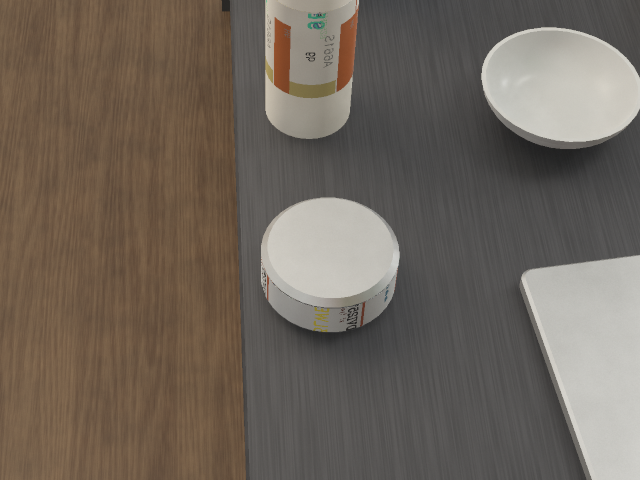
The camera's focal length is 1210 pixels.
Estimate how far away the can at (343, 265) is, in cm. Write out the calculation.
True size ~ 8.2 cm
Edges: (261, 265), (397, 265)
Apparent size = 397 - 261 = 136 px
Distance from the camera = focal length * true size / apparent size = 1210 * 8.2 / 136 = 73.0 cm
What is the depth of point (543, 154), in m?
0.837
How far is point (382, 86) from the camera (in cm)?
87.2
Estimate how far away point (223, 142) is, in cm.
188.4
